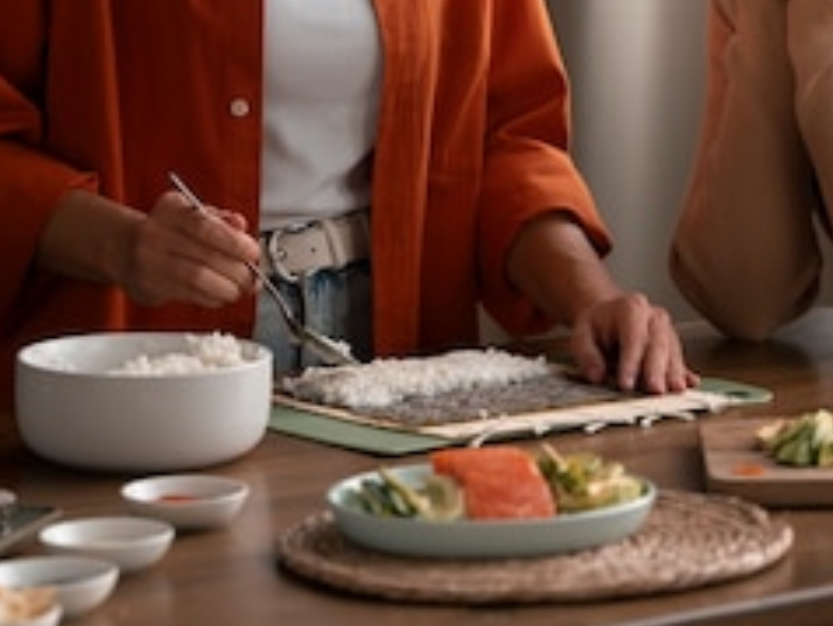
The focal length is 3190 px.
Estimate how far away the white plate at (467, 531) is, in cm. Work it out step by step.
Edges: (325, 498), (639, 529)
Physical size ≈ 18.5 cm
Size in pixels = √((639 − 325)² + (529 − 498)²) = 316 px
Depth = focal length × physical size ÷ size in pixels = 3190 × 18.5 ÷ 316 = 186.8 cm
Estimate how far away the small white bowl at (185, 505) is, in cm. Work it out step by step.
Edges: (120, 496), (250, 496)
Physical size ≈ 8.1 cm
Size in pixels = 250 − 120 = 130 px
Depth = focal length × physical size ÷ size in pixels = 3190 × 8.1 ÷ 130 = 198.8 cm
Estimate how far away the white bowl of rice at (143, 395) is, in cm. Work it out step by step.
Edges: (13, 403), (272, 403)
Physical size ≈ 17.1 cm
Size in pixels = 272 − 13 = 259 px
Depth = focal length × physical size ÷ size in pixels = 3190 × 17.1 ÷ 259 = 210.6 cm
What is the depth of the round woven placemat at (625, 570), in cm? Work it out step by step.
Edges: (282, 570), (793, 535)
Physical size ≈ 29.8 cm
Size in pixels = √((793 − 282)² + (570 − 535)²) = 512 px
Depth = focal length × physical size ÷ size in pixels = 3190 × 29.8 ÷ 512 = 185.7 cm
